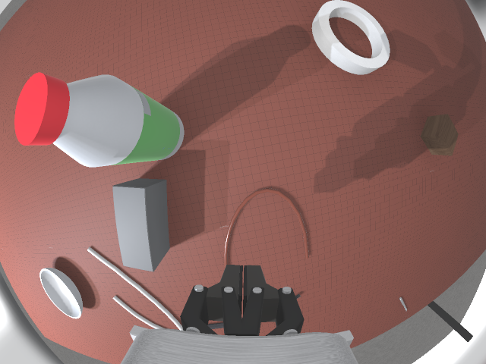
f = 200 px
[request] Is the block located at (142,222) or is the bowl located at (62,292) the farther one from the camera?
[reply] The bowl.
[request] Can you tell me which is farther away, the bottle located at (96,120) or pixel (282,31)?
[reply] Pixel (282,31).
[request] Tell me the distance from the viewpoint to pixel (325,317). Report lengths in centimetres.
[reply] 23.5 cm.
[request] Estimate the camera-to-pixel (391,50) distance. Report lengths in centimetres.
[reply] 18.2 cm.
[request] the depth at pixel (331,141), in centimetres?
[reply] 19.9 cm.
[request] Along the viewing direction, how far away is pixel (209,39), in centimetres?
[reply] 18.0 cm.
